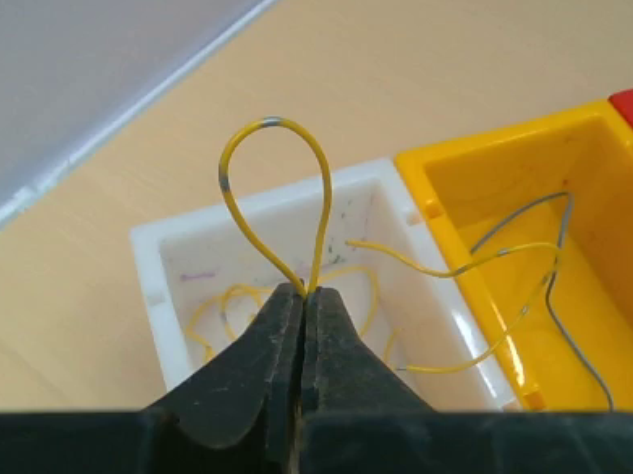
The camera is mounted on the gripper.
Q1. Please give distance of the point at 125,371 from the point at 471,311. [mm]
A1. 171 millimetres

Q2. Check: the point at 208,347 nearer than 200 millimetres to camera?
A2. no

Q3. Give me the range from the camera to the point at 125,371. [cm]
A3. 31.3 centimetres

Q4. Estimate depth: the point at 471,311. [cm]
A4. 25.4 centimetres

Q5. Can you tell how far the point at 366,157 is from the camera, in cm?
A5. 38.6 centimetres

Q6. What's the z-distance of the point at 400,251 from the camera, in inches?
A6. 11.0 inches

